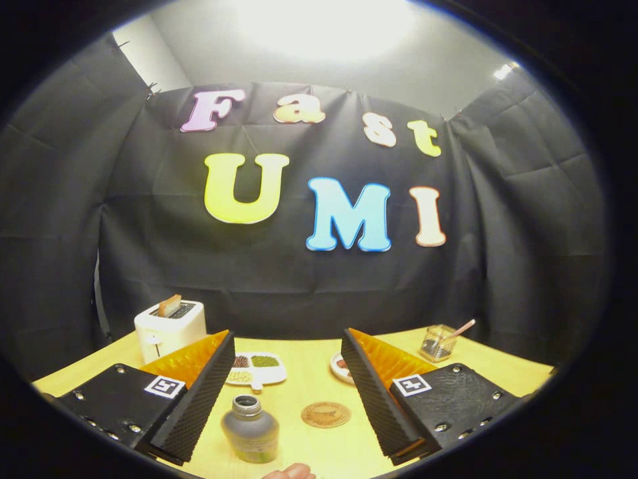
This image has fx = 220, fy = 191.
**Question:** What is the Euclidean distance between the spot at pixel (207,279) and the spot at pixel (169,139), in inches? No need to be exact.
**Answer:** Roughly 26 inches.

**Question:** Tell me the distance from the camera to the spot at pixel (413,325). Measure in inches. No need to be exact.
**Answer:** I'd estimate 32 inches.

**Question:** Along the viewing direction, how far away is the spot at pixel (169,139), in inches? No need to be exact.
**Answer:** The camera is 25 inches from the spot at pixel (169,139).

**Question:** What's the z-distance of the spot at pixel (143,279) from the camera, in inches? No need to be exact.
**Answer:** 23 inches.

